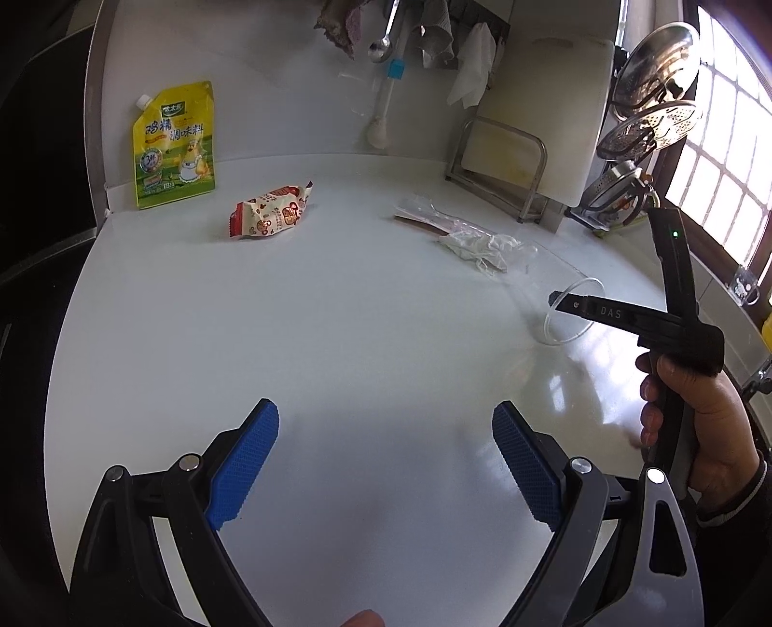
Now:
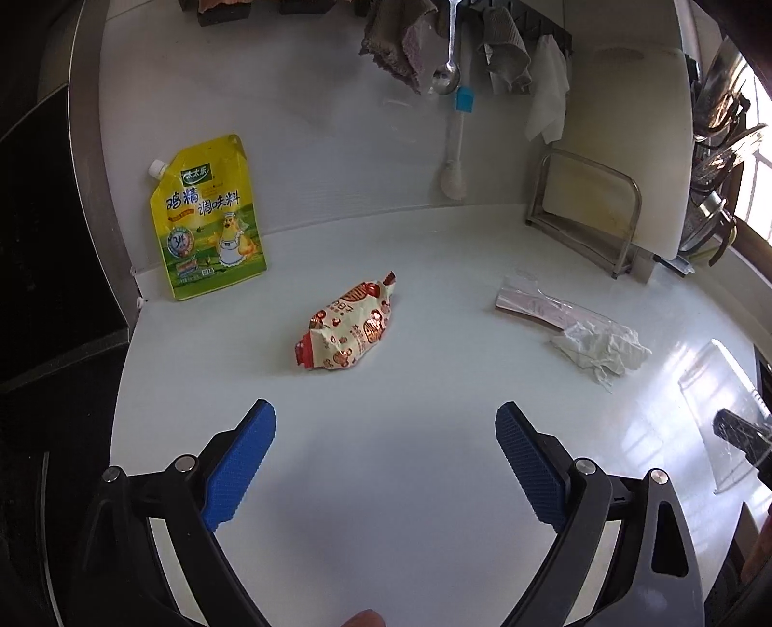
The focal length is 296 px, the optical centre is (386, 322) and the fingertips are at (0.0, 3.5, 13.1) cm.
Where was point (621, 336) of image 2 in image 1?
[503, 239]
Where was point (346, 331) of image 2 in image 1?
[269, 211]
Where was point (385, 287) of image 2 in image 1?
[304, 190]
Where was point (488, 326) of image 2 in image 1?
[385, 226]
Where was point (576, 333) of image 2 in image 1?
[461, 236]
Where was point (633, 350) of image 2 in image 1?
[513, 250]
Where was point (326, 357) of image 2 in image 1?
[251, 225]
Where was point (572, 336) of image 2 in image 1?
[456, 237]
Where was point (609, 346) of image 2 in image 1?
[489, 244]
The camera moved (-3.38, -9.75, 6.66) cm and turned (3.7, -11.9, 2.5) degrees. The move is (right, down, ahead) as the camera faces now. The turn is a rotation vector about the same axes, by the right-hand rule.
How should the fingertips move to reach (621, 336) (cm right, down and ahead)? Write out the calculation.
In image 1: (503, 239)
Lens distortion: too large to triangulate
Estimated depth ≈ 22.4 cm
Right of the camera ≈ 23.2 cm
Down from the camera ≈ 1.3 cm
From the fingertips = (right, down, depth) - fingertips = (23.2, 1.3, 22.4) - (0.0, 3.5, 13.1) = (23.2, -2.2, 9.3) cm
Between the fingers? no
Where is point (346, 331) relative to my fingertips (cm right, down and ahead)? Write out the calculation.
In image 1: (269, 211)
Lens distortion: too large to triangulate
Estimated depth ≈ 22.9 cm
Right of the camera = (x - centre x) · depth / focal length = (346 - 386) · 22.9 / 296 = -3.1 cm
Down from the camera = (y - centre y) · depth / focal length = (331 - 322) · 22.9 / 296 = 0.7 cm
From the fingertips = (right, down, depth) - fingertips = (-3.1, 0.7, 22.9) - (0.0, 3.5, 13.1) = (-3.1, -2.8, 9.8) cm
Between the fingers? no
